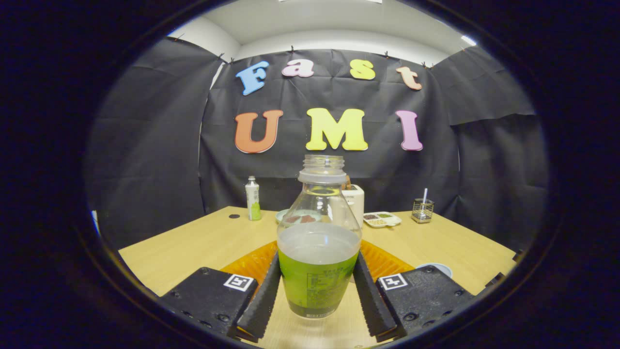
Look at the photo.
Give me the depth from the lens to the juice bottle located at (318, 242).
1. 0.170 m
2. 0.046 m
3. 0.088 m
3. 0.088 m
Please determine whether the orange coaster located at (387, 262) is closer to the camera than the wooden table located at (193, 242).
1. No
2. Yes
2. Yes
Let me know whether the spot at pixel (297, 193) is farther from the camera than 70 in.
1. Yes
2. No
2. No
